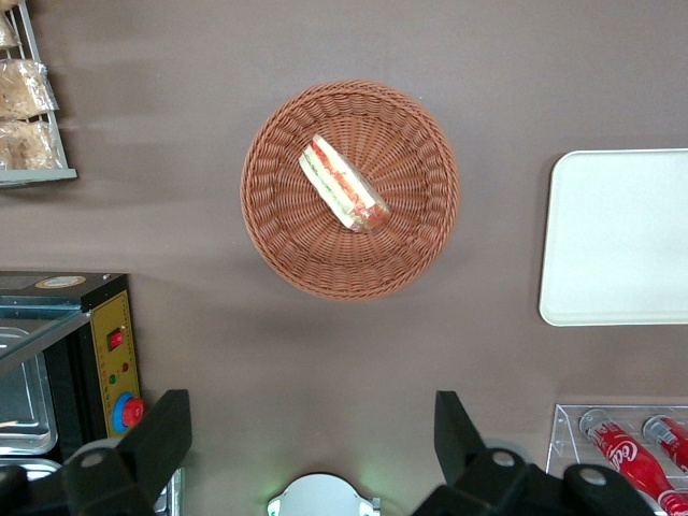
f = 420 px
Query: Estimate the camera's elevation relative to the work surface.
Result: 61.9 cm.
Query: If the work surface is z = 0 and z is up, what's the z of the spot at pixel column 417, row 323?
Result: 0.0 cm.
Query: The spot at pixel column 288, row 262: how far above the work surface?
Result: 3.8 cm.
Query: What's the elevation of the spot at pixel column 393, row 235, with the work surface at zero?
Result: 1.5 cm.
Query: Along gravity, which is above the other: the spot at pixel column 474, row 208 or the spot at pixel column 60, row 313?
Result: The spot at pixel column 60, row 313.
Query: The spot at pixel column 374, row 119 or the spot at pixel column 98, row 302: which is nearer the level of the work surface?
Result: The spot at pixel column 374, row 119.
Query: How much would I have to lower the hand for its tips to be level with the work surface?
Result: 47.4 cm.
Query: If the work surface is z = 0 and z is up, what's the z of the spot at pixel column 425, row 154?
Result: 3.0 cm.
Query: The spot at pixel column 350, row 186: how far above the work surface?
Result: 10.8 cm.
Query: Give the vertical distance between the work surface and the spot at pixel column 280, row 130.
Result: 4.1 cm.
